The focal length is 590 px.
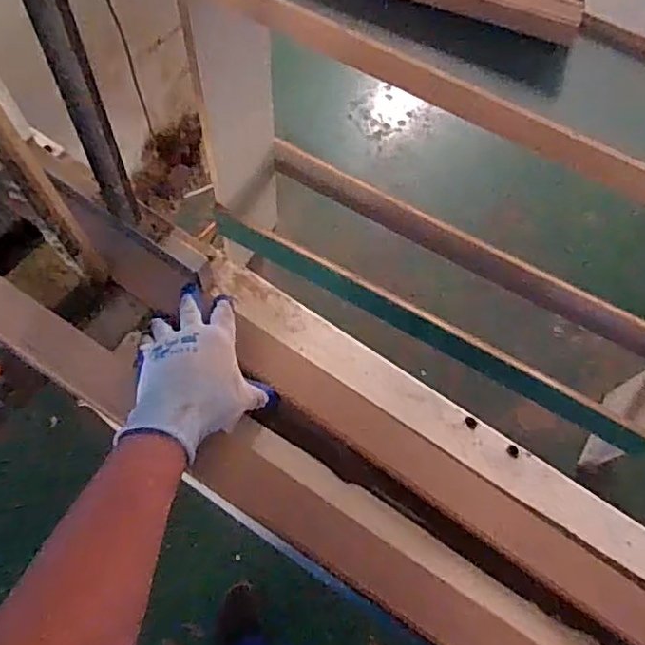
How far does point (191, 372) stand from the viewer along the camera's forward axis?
1.651ft

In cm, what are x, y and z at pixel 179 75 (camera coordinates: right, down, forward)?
(-28.3, -48.9, 118.4)

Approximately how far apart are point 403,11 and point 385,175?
101.0 cm

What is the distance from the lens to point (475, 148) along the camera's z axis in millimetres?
1872

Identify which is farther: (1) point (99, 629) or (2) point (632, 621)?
(2) point (632, 621)

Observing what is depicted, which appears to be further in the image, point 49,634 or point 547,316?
point 547,316

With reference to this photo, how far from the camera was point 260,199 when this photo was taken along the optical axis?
60.13 inches

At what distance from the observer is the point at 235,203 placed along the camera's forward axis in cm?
142.4

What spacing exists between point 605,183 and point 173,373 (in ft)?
4.906

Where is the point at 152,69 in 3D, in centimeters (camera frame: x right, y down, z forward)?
(-32.4, -48.2, 114.1)

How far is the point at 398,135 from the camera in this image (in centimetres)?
191.4

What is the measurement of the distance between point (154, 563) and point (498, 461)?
33.7 centimetres

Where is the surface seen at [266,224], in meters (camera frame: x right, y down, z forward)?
(-0.147, -0.259, 1.582)

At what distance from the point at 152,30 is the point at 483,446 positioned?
0.955 metres

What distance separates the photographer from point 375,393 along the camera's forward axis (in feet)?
2.017

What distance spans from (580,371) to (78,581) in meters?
1.366

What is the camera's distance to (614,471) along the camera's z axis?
1.702 m

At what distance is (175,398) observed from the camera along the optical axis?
1.585 ft

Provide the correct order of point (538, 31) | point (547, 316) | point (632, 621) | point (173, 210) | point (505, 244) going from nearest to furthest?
point (632, 621)
point (538, 31)
point (173, 210)
point (547, 316)
point (505, 244)

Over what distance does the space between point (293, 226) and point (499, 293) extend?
0.604 metres

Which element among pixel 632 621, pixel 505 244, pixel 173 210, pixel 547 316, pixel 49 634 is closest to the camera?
pixel 49 634

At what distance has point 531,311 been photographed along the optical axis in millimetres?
1546
